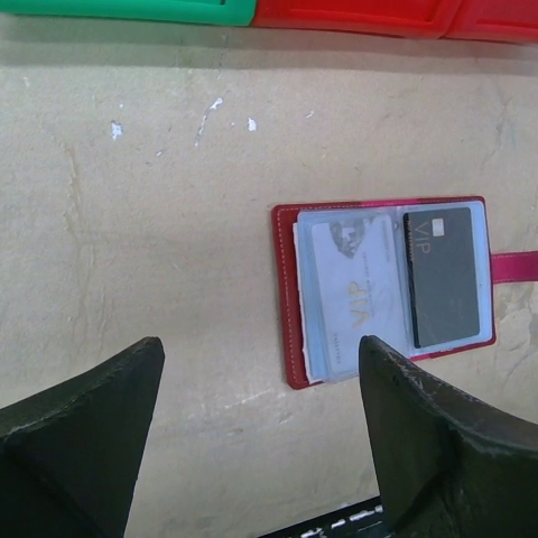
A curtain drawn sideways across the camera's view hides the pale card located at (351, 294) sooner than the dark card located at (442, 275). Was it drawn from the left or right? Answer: left
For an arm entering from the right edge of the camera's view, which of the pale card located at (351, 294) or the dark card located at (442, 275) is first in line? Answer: the dark card
